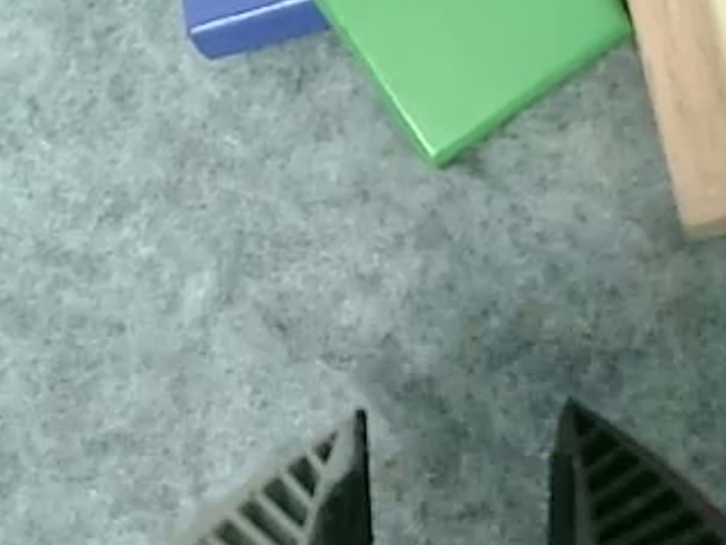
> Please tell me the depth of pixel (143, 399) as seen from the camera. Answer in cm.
About 16.4 centimeters from the camera.
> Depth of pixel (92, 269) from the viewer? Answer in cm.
17.1 centimeters or so.
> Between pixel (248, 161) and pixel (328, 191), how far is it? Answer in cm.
They're about 1.5 centimeters apart.
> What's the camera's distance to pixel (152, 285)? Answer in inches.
It's roughly 6.6 inches from the lens.
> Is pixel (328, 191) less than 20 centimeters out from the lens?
yes
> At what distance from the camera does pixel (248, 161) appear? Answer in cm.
I'd estimate 16.4 centimeters.
